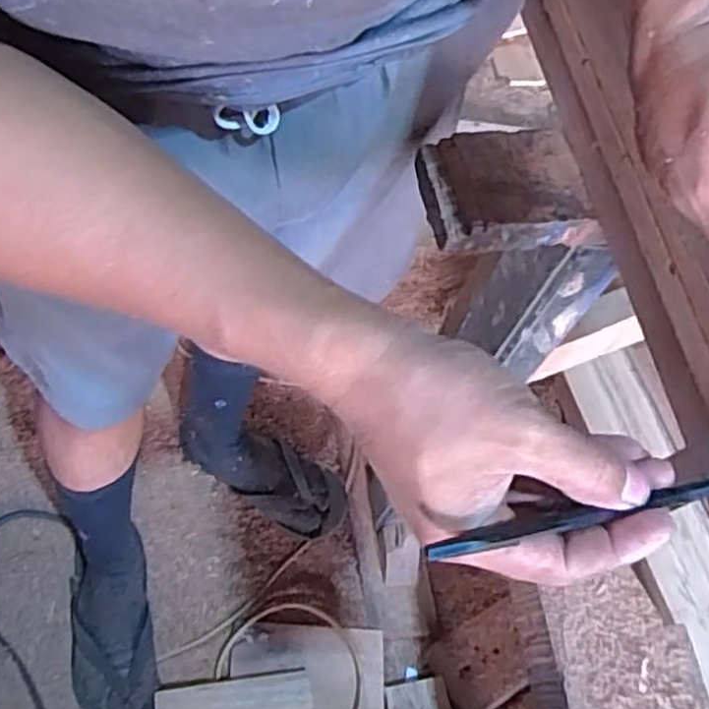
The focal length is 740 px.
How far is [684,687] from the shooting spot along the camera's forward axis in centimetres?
77.0

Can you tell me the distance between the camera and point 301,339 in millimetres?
306

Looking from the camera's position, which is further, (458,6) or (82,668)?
(82,668)

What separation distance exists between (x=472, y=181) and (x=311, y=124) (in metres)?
0.110

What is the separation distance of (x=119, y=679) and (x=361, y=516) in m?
0.399

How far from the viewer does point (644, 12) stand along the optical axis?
0.333 meters

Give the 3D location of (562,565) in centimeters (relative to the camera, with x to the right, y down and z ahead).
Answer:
(8.0, 8.4, 31.2)

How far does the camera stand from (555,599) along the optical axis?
0.781 m

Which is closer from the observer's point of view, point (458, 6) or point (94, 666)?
point (458, 6)

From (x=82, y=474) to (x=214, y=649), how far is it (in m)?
0.369

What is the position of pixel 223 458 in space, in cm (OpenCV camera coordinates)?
(-19.0, 14.7, 103.3)

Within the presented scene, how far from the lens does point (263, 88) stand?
382mm

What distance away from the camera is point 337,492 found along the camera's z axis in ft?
3.541

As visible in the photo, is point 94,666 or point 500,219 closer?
point 500,219

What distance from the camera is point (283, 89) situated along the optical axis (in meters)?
0.388

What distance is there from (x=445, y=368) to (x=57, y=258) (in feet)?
0.548

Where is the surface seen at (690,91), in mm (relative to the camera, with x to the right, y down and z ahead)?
(132, -106, 318)

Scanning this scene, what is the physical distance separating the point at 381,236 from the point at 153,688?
677 mm

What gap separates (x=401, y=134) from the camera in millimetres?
503

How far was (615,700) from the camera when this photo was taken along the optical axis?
2.449 feet

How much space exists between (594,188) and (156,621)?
81.3 centimetres
